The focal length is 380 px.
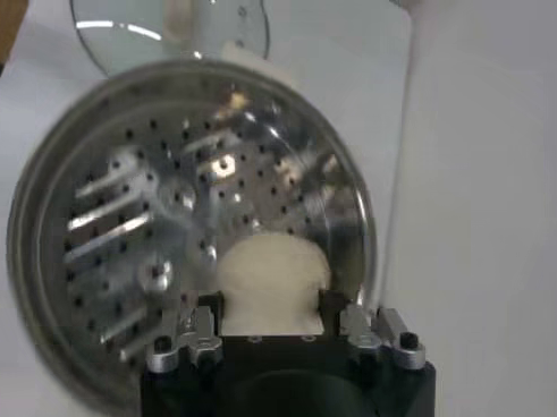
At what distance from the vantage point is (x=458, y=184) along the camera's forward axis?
0.551 metres

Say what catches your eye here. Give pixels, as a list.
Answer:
- baozi [271, 282]

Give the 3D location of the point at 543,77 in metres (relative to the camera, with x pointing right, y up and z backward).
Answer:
(0.329, 0.162, -0.484)

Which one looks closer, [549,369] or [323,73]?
[549,369]

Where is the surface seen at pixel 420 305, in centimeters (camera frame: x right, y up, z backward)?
(20.6, -14.2, -55.4)

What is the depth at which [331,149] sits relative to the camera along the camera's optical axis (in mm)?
360

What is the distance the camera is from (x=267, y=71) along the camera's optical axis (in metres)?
0.356

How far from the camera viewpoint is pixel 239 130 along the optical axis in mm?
392

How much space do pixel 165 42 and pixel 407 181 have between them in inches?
17.43

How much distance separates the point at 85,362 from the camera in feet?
0.940

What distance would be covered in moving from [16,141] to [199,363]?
0.441 metres

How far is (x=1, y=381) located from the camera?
391mm

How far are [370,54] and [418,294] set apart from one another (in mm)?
418

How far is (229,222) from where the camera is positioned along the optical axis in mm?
372

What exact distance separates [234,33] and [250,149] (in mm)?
280

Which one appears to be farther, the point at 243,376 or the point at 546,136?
the point at 546,136

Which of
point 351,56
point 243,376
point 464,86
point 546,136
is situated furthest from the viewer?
point 351,56

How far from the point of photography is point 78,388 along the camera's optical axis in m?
0.247
